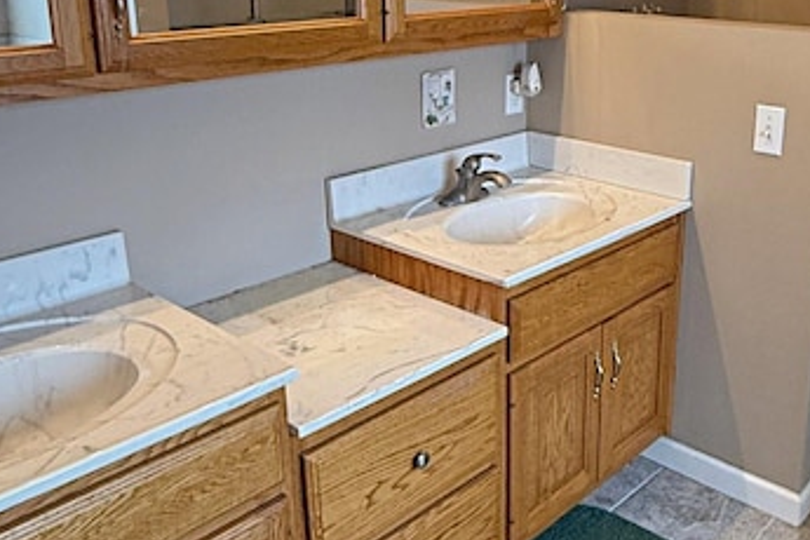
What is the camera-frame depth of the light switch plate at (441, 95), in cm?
224.6
